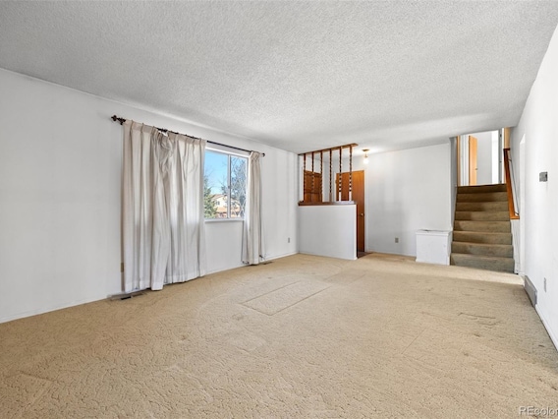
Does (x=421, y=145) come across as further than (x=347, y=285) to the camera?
Yes

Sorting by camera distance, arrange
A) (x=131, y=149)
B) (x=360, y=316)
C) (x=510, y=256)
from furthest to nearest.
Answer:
1. (x=510, y=256)
2. (x=131, y=149)
3. (x=360, y=316)

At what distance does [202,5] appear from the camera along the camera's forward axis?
5.59 feet

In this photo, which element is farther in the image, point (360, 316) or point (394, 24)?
point (360, 316)

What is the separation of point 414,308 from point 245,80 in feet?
10.0

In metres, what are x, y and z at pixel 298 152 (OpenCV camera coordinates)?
(0.46, -1.42, 6.37)

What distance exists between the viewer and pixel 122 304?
2830 mm

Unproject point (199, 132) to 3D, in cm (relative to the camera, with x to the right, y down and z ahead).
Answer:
(-133, -128, 415)

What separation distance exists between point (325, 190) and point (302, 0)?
6.38m

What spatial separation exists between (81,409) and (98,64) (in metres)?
2.76

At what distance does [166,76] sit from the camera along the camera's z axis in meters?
2.59

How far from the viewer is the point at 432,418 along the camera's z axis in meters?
1.33

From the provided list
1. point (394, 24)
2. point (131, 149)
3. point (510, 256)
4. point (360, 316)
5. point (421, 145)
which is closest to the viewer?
point (394, 24)

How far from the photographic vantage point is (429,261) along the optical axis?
5196 millimetres

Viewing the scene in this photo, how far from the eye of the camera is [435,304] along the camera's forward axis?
2926 millimetres

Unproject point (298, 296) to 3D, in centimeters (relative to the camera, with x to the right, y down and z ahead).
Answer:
(23, 109, 317)

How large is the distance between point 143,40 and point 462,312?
3.95 meters

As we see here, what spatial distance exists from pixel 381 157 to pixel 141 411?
6.78 meters

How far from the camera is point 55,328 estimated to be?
7.36ft

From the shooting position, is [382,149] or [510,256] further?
[382,149]

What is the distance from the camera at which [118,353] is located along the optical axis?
6.12 ft

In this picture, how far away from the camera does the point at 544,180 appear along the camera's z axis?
2363 mm

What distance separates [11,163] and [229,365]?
2873 mm
